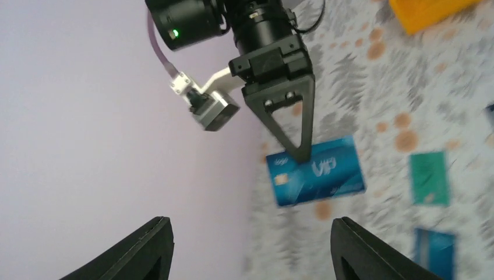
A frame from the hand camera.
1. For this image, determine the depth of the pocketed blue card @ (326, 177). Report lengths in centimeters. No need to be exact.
Depth: 24 cm.
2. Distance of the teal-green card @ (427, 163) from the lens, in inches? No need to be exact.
Around 16 in.
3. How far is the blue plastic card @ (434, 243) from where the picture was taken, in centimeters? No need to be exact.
It's roughly 37 cm from the lens.
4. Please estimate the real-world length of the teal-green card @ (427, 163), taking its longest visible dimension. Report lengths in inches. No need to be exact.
I'd put the teal-green card @ (427, 163) at 3 in.
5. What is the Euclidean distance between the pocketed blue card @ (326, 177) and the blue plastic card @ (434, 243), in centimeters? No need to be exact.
28 cm or so.
